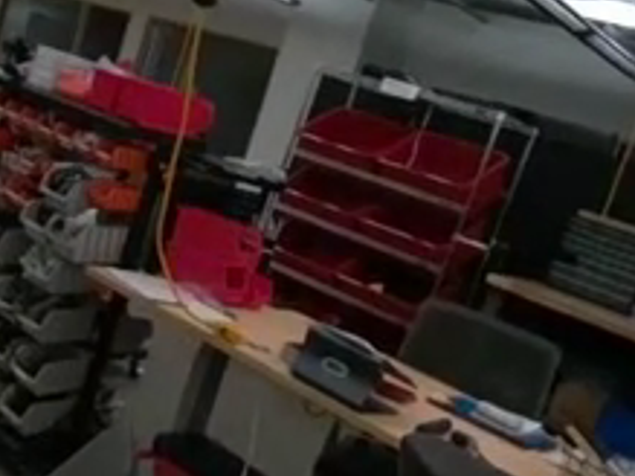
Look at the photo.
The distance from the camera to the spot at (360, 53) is 6.02 metres.
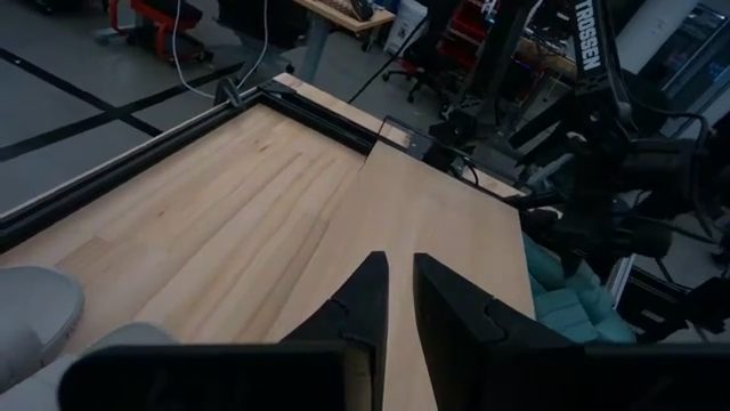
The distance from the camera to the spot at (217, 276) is 0.40 metres.
